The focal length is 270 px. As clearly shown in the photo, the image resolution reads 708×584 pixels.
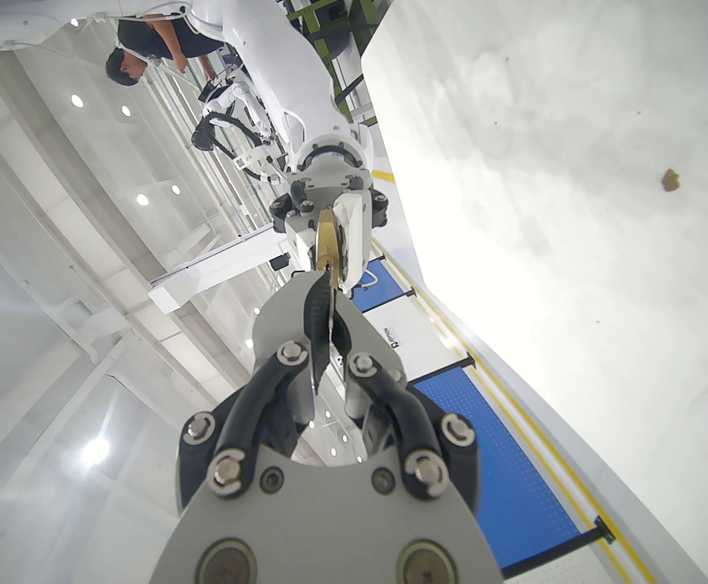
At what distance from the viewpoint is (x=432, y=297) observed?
3045 mm

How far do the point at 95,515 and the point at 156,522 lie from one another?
73.4 cm

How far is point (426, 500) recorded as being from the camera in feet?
0.176

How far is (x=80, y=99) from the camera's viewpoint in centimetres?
325.5

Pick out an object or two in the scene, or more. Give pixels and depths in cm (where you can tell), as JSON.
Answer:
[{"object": "key", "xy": [331, 318], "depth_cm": 11.7}, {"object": "keyhole", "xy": [330, 270]}]

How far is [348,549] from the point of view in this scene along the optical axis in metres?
0.047

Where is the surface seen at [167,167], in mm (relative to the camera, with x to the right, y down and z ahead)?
(-2928, -2228, 4483)

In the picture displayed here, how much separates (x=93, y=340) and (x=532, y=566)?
4.390 meters

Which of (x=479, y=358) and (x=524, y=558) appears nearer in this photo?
(x=524, y=558)

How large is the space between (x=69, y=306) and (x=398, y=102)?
4.004 meters

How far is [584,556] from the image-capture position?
1.211 meters

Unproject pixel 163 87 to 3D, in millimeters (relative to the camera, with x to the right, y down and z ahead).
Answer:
(-2888, -3510, 4181)

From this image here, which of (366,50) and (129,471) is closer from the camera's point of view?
(366,50)

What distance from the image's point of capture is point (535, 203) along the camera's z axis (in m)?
0.267

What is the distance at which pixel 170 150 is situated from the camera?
453.8cm

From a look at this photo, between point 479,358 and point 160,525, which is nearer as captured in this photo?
point 479,358

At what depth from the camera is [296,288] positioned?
0.384ft

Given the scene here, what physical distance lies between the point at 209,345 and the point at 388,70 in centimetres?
485.7
